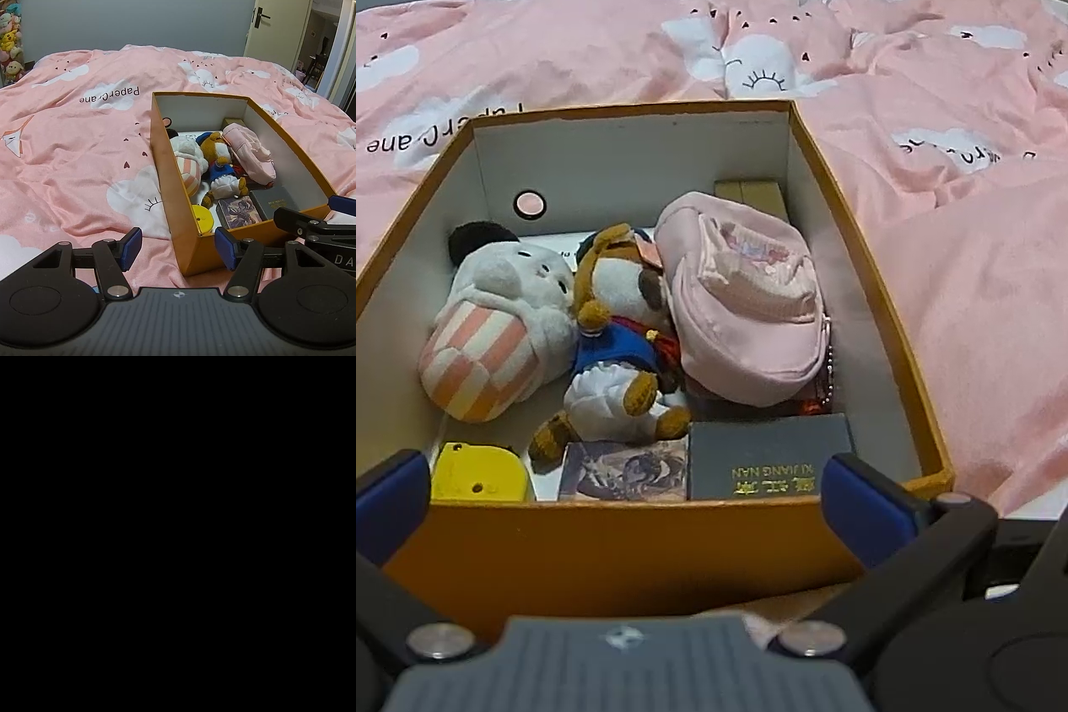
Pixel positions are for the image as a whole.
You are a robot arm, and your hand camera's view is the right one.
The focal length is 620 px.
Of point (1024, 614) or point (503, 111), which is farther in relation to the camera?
point (503, 111)

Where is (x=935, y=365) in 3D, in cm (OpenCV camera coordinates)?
(10.2, 0.5, 27.3)

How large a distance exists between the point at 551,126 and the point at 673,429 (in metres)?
0.215

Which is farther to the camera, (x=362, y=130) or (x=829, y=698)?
(x=362, y=130)

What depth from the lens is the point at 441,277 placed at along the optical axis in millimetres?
325

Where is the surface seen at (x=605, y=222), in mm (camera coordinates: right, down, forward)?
(-72, -92, 423)

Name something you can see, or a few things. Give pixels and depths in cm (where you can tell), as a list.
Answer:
- black box [766,458]: 27.2 cm
- orange box [639,540]
- brown bear [614,348]: 29.9 cm
- pink duvet [1061,330]
- pink-and-white striped plush [479,354]: 28.7 cm
- pink pouch [744,304]: 29.5 cm

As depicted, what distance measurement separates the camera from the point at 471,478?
0.920 ft

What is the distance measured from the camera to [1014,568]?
0.086m

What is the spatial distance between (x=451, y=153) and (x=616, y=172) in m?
0.111

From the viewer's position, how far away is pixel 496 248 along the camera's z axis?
1.058 feet

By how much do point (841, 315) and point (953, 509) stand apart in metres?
0.204

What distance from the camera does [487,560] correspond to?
193 millimetres

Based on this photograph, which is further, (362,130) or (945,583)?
(362,130)

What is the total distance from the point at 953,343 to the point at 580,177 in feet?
0.852

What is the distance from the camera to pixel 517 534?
7.28 inches

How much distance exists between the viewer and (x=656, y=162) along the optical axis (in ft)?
1.326

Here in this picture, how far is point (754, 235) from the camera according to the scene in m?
0.328
